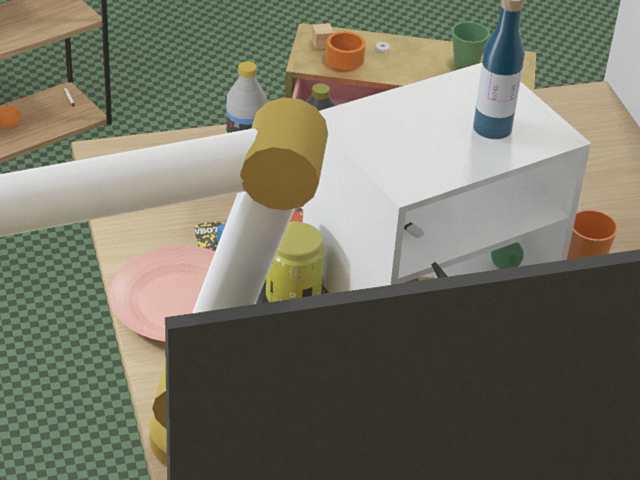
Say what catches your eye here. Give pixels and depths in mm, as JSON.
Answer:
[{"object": "bottle", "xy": [500, 75], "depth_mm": 2214}]

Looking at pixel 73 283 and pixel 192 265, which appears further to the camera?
pixel 73 283

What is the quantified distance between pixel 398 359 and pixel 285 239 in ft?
1.825

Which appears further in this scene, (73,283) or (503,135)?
(73,283)

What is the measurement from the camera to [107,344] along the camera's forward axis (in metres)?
3.494

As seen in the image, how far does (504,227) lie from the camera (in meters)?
2.351

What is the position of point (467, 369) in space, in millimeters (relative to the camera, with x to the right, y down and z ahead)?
(181, 159, 1872)

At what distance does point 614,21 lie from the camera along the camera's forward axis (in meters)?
4.683

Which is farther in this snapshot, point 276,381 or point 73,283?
point 73,283

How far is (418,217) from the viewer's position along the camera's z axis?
7.737ft

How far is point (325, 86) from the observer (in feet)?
8.760

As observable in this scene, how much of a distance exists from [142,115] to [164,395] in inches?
86.80

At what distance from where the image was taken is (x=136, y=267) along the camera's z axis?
7.993 feet

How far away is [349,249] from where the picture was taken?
233.1 cm

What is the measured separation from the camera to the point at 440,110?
2.338m

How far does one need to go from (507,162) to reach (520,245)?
10.15 inches

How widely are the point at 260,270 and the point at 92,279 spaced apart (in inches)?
70.66

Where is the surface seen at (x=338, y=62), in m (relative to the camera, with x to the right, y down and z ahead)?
(0.043, -0.417, 3.585)
